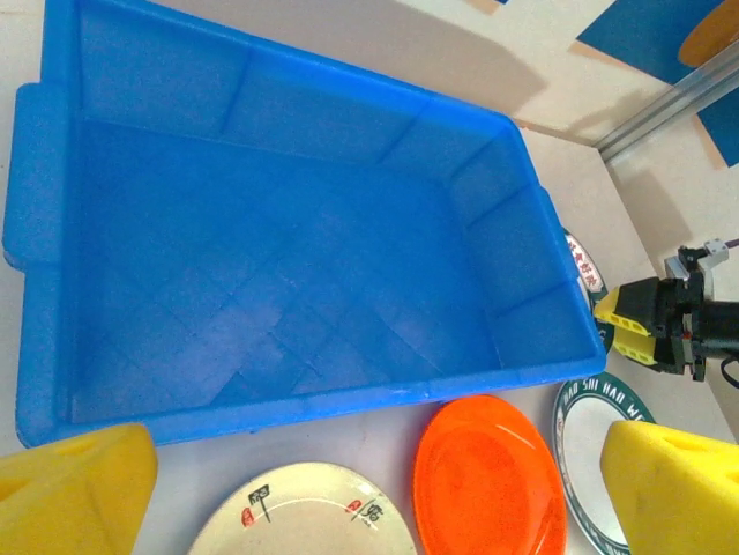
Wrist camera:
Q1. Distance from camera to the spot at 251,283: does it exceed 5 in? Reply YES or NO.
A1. YES

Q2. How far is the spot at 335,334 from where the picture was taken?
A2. about 33.9 cm

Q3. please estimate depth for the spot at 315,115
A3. about 35.3 cm

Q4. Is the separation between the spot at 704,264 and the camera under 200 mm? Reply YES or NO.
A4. NO

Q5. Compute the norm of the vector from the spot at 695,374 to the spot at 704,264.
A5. about 11.4 cm

